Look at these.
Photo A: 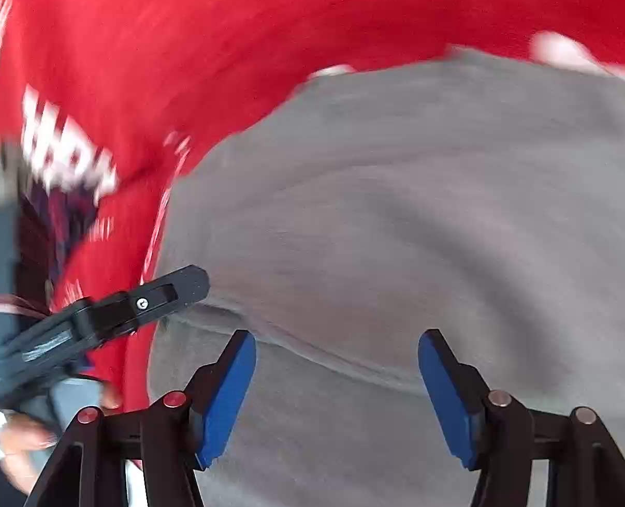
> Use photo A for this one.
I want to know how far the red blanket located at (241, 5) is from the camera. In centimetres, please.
Maybe 19.0 centimetres.
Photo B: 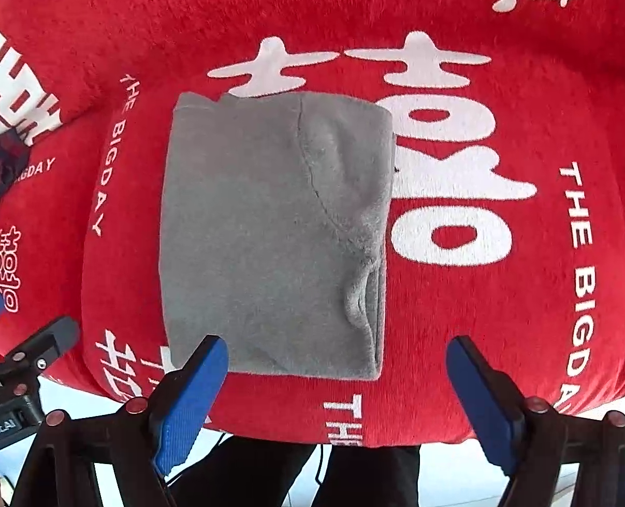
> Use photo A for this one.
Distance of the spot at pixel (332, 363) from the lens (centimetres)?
It's about 17.4 centimetres away.
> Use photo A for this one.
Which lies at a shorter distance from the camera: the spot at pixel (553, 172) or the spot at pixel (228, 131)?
The spot at pixel (553, 172), it seems.
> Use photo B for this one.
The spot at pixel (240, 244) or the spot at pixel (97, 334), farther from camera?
The spot at pixel (97, 334) lies farther out.
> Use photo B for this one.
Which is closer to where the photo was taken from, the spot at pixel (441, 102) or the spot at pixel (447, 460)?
The spot at pixel (441, 102), by the look of it.
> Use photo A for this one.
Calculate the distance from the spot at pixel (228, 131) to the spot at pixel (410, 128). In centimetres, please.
About 24.4 centimetres, straight-line.
